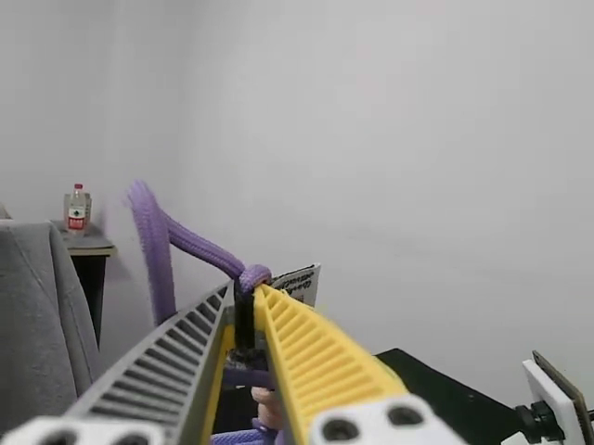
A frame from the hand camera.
What depth would a depth sensor at the camera report for the bottle located at column 76, row 207?
Answer: approximately 1.823 metres
Depth estimate for the spot at pixel column 587, row 114, please.
Answer: approximately 0.615 metres
What depth does the camera see the spot at pixel column 414, row 235 at?
Answer: approximately 0.828 metres
What's the distance to the spot at pixel column 58, row 181 from the camera position?
Answer: approximately 1.809 metres
delta depth the spot at pixel column 355, row 322 vs the spot at pixel column 64, row 260?
Answer: approximately 0.271 metres
depth check: the spot at pixel column 58, row 26 vs the spot at pixel column 227, row 24, which is farther
Answer: the spot at pixel column 58, row 26
Give an estimate of the distance between the spot at pixel column 227, row 24 and the spot at pixel column 414, row 235.
Answer: approximately 0.903 metres
distance from the bottle located at column 76, row 207 to the spot at pixel column 58, row 26?
Answer: approximately 0.737 metres
